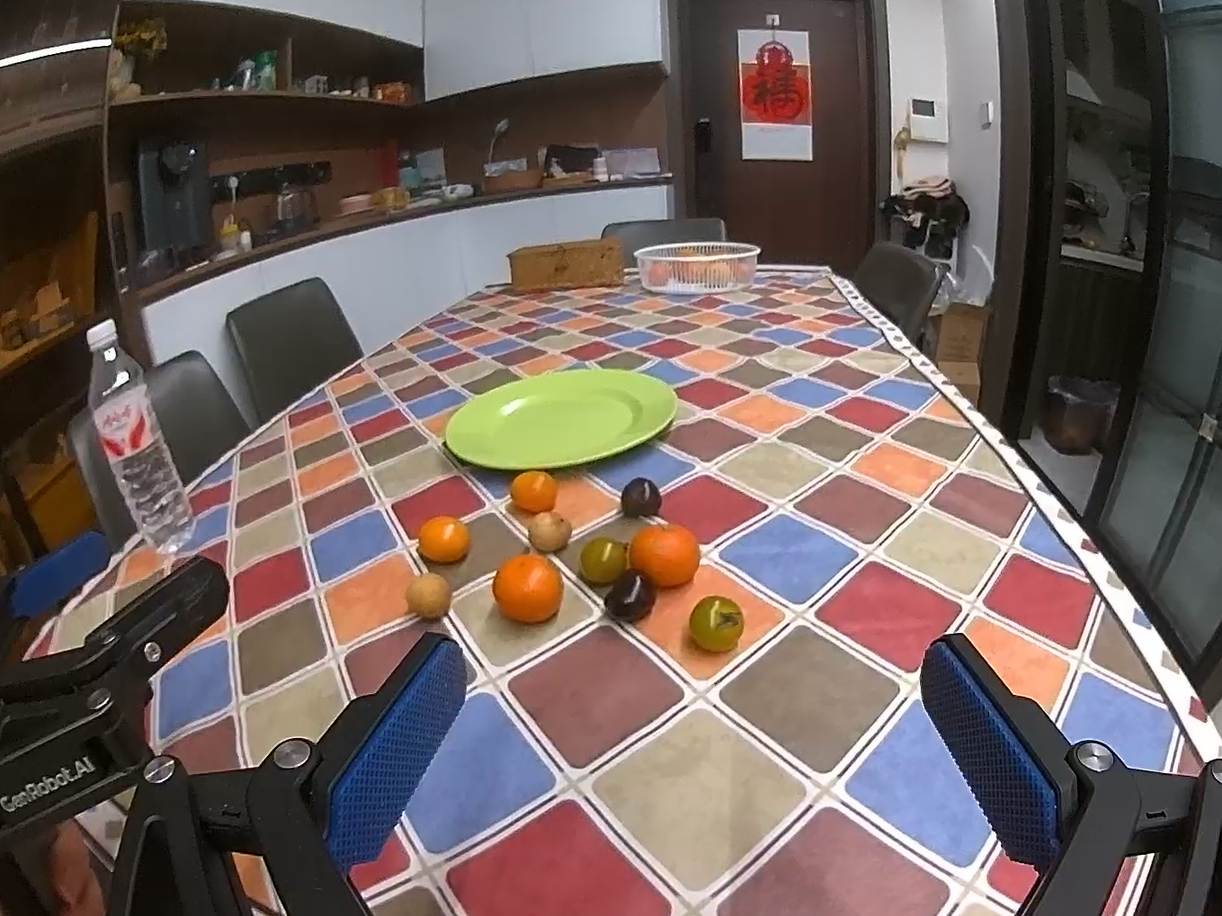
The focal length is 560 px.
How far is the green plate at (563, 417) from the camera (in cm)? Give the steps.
Actual span ≈ 21.8 cm
Edges: (444, 436), (676, 403)
Span in the image = √((676 − 444)² + (436 − 403)²) = 234 px
Depth = focal length × actual span / span in the image = 560 × 21.8 / 234 = 52.2 cm
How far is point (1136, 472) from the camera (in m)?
1.180
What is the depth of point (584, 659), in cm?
27.3
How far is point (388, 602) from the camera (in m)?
0.307
